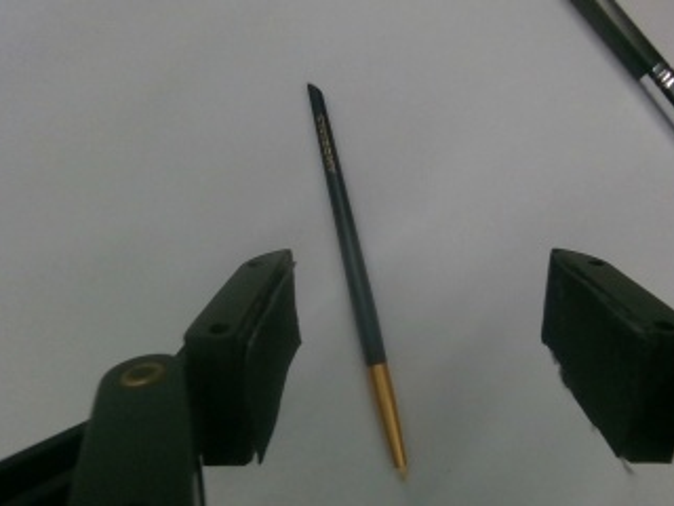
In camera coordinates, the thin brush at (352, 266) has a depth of 17 centimeters.
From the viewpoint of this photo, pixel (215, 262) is 17 centimeters away.
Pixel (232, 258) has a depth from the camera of 17 centimeters.
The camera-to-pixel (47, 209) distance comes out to 17 centimeters.
